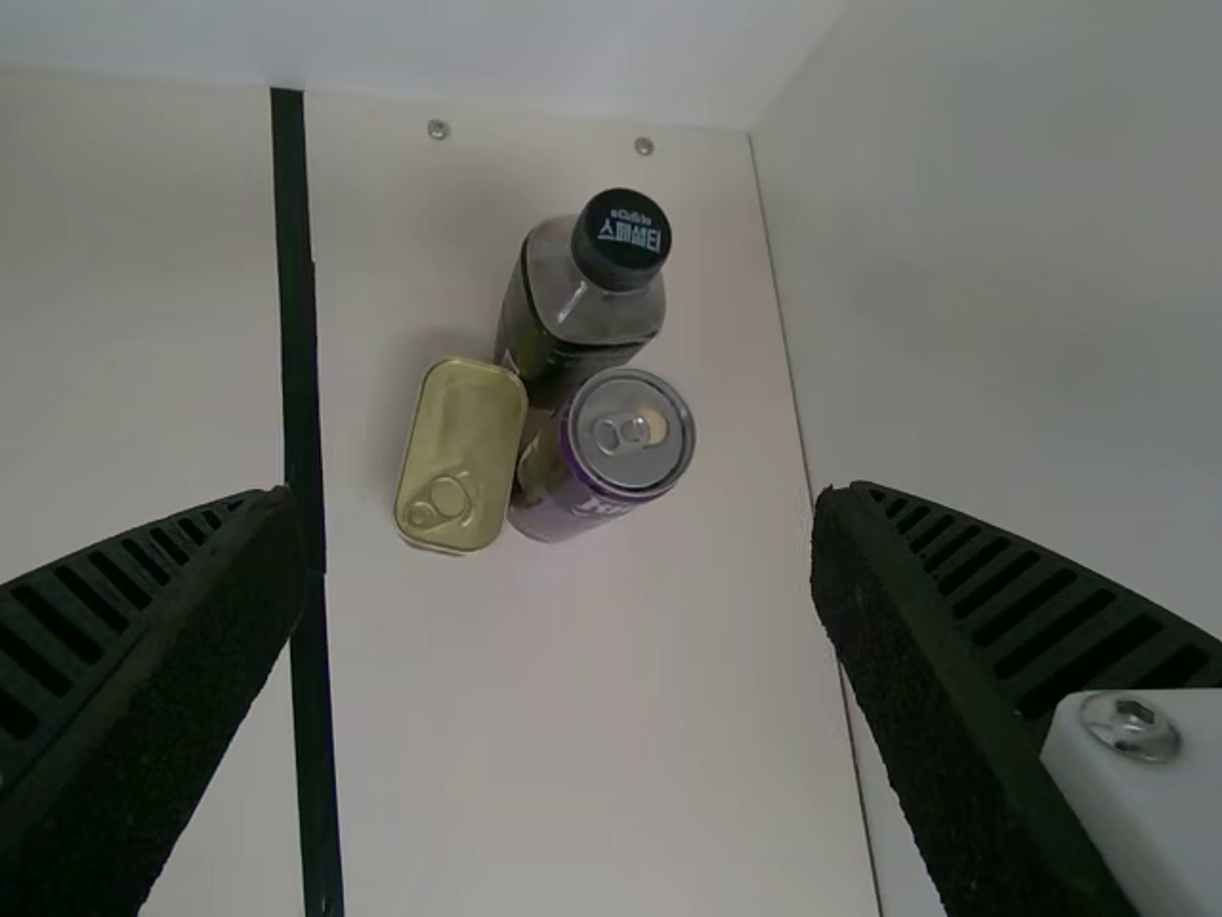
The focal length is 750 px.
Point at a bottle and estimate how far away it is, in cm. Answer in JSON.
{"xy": [583, 306], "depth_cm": 33.2}
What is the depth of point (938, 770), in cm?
7.5
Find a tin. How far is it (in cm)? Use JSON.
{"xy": [455, 482], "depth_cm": 38.3}
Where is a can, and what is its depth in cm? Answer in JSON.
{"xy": [617, 447], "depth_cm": 29.9}
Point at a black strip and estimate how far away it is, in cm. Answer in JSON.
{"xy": [294, 258], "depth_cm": 43.0}
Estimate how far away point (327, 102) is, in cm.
45.6
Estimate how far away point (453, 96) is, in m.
0.476
